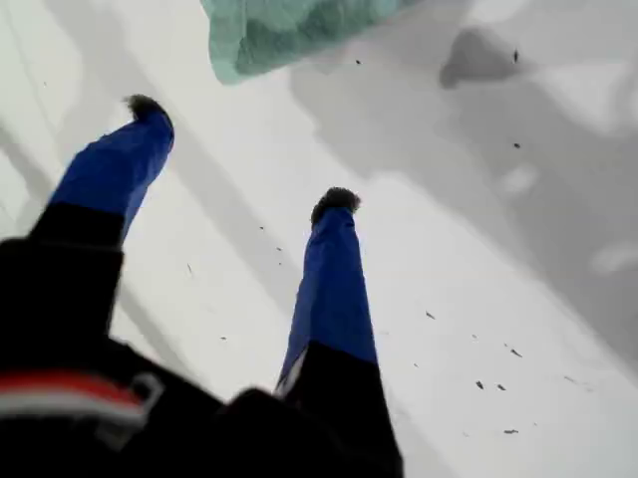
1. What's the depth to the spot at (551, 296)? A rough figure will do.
19 cm
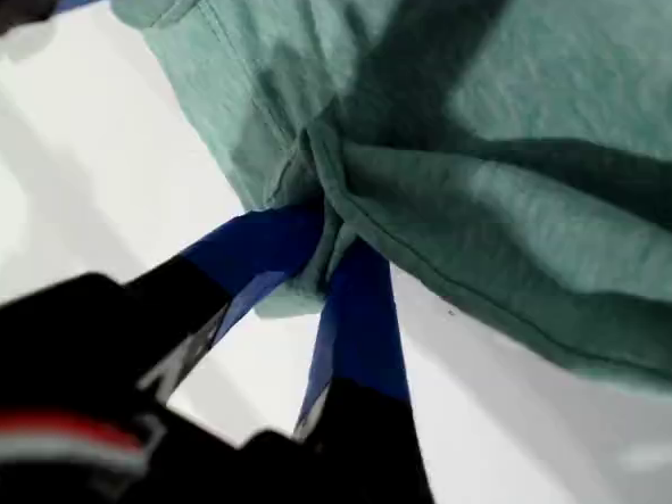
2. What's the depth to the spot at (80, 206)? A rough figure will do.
22 cm
